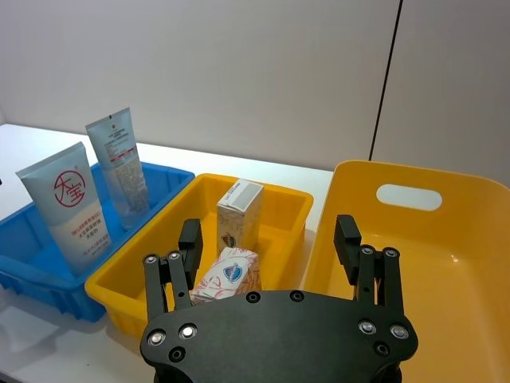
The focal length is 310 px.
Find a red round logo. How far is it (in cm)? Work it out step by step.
Location: (69, 183)
Edge pixels: (69, 170), (69, 207)
Span in pixels = 207 − 170 = 37 px
Actual span ≈ 3.8 cm
Distance = focal length × actual span / span in pixels = 310 × 3.8 / 37 = 31.8 cm
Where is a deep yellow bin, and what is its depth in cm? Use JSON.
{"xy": [454, 246], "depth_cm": 42.6}
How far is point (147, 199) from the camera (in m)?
0.451
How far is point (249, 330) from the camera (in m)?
0.109
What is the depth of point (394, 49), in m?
0.485
